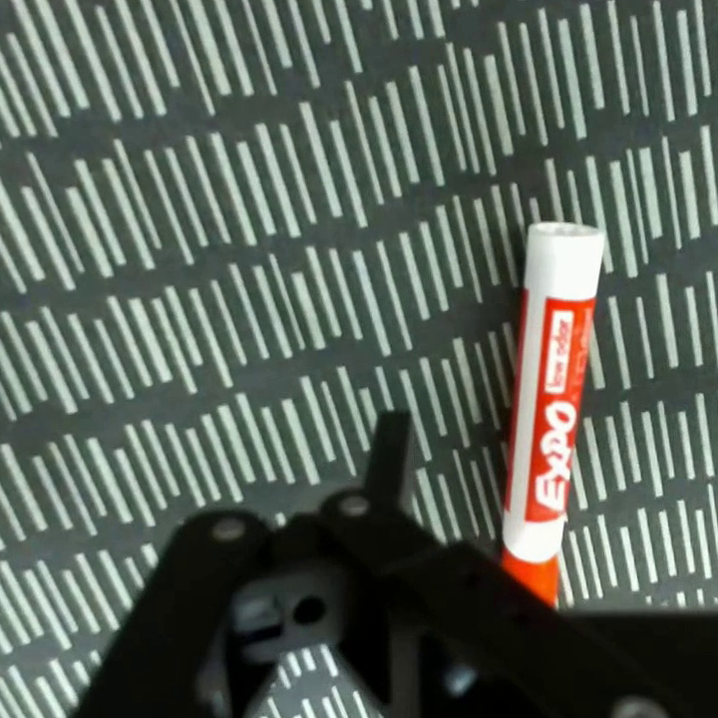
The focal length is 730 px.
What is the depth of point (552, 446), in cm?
18.6
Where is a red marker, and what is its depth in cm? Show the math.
Location: (567, 245)
Opposite edges: (512, 409), (578, 415)
Apparent size = sqrt((578 - 512)**2 + (415 - 409)**2) = 66 px
Real size ~ 1.7 cm
Distance = focal length * real size / apparent size = 730 * 1.7 / 66 = 18.8 cm
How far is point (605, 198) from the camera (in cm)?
18.6
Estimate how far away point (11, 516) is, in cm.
20.3
